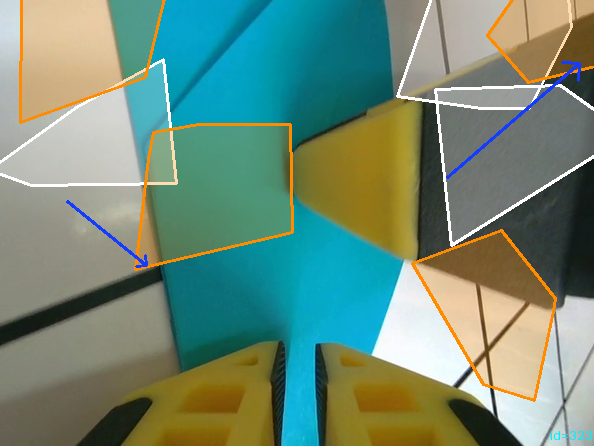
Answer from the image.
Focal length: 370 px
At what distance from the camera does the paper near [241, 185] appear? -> 95 mm.
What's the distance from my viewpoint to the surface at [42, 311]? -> 69 mm.
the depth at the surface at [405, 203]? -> 77 mm.
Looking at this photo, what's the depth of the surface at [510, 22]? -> 199 mm.
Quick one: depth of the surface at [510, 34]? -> 199 mm.
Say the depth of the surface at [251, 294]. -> 97 mm.
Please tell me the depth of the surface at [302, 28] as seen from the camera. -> 106 mm.
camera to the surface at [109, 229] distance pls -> 76 mm.
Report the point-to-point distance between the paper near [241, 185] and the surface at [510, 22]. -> 196 mm.
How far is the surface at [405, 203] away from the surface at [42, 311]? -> 75 mm.
